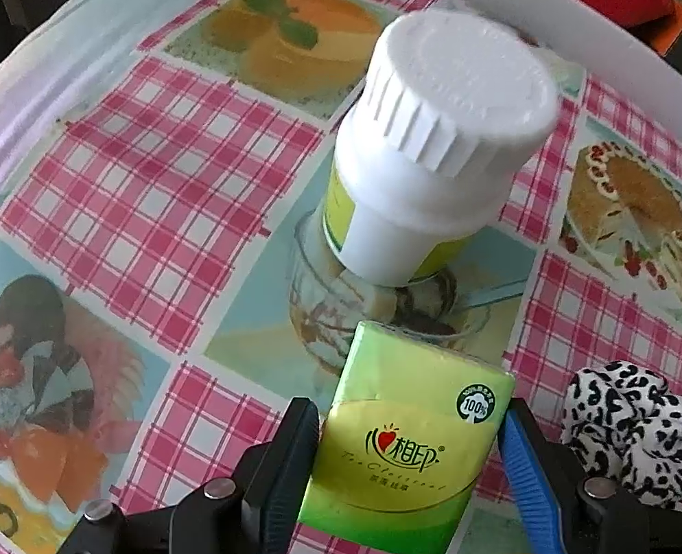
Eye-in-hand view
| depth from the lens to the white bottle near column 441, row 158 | 0.094 meters |
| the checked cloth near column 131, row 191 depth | 0.174 meters |
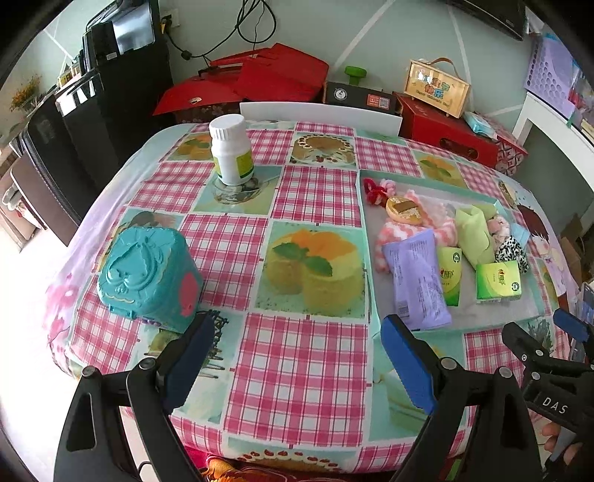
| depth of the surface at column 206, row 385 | 0.177 meters |
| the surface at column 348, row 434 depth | 0.151 meters |
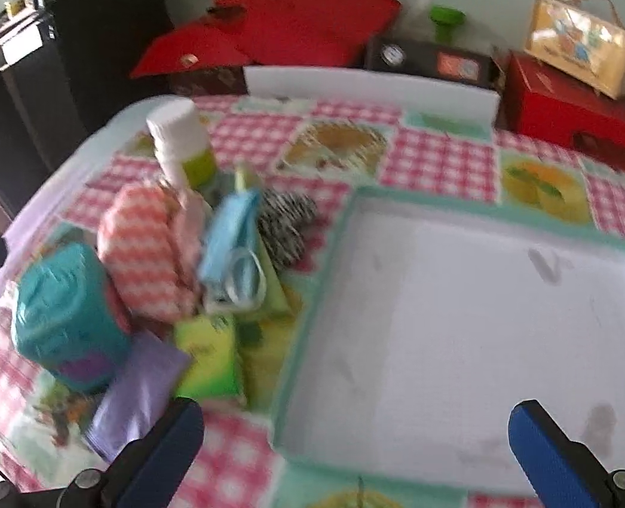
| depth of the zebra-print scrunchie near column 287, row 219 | 0.302 meters |
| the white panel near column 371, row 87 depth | 0.508 meters |
